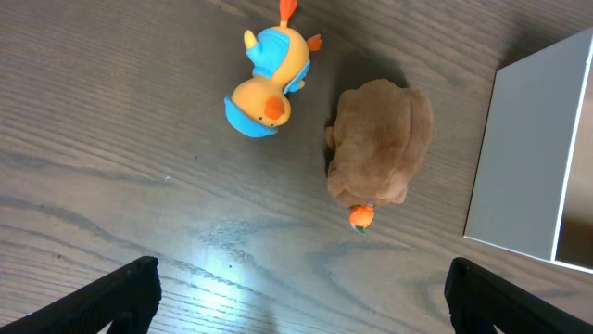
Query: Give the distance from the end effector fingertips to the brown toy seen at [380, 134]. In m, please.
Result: Around 0.155m, I'd say.
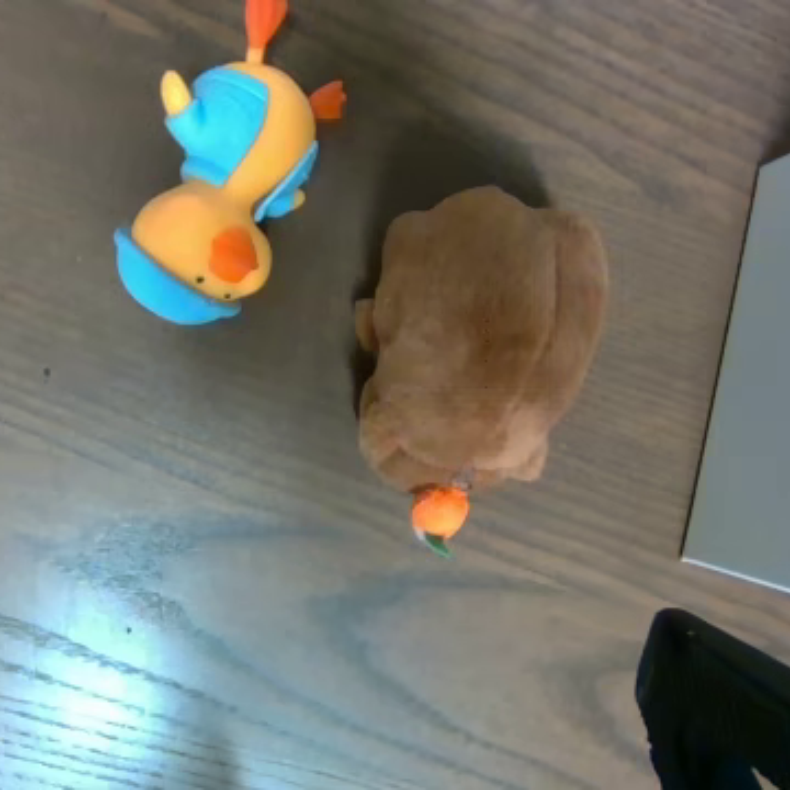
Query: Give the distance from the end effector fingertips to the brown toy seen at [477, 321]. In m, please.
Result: Around 0.155m, I'd say.
